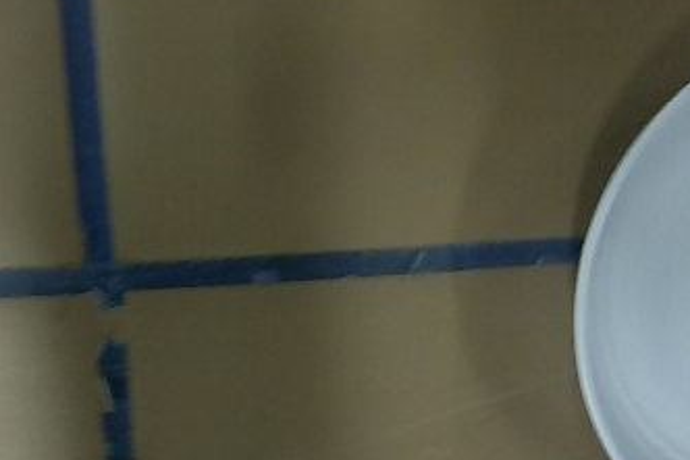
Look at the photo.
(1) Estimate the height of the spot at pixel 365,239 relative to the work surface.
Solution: About 0.0 centimeters.
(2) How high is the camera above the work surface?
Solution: About 31.3 centimeters.
